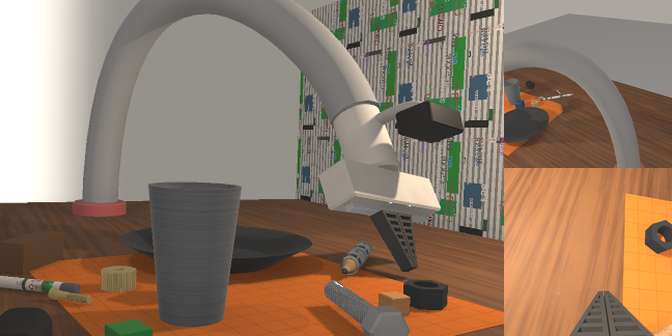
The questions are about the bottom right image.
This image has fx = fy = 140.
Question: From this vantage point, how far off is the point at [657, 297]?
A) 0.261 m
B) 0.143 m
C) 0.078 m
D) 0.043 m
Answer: B

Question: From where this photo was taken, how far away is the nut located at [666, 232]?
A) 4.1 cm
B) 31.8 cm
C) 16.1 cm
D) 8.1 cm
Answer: C

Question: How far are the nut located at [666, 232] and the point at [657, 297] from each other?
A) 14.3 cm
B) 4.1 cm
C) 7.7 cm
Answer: C

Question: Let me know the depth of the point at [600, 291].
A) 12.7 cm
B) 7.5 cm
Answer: A

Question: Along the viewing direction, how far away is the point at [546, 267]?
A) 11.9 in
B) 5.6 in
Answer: B

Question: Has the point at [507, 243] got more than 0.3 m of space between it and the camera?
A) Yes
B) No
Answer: B

